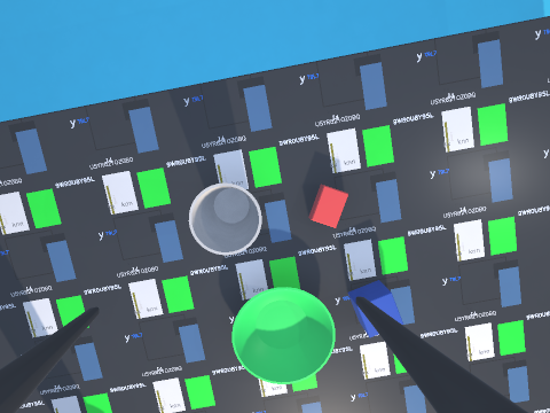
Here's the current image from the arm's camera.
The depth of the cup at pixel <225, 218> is 46 cm.
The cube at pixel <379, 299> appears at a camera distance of 45 cm.
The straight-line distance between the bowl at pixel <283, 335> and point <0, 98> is 122 cm.
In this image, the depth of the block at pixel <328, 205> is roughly 45 cm.
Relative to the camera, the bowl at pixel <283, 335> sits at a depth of 49 cm.
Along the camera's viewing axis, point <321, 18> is 112 cm out.
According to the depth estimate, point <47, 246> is 46 cm from the camera.
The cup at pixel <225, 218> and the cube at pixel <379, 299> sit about 22 cm from each other.
